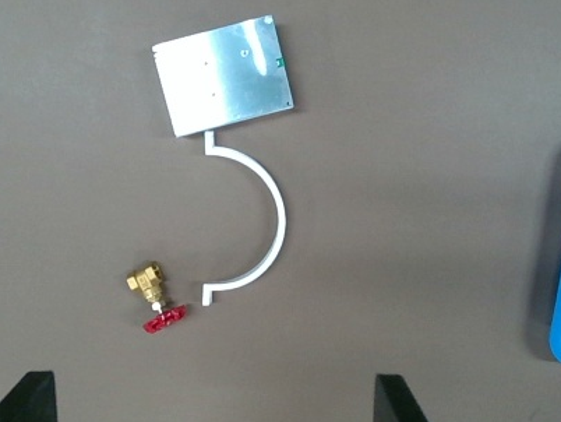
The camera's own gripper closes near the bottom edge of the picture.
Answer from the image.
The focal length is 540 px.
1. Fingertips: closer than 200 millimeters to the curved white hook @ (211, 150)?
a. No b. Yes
a. No
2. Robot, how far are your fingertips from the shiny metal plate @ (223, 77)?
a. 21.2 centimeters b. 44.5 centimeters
b. 44.5 centimeters
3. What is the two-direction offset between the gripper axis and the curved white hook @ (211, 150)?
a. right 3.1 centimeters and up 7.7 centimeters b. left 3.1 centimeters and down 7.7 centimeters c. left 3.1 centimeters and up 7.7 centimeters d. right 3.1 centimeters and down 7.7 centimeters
c. left 3.1 centimeters and up 7.7 centimeters
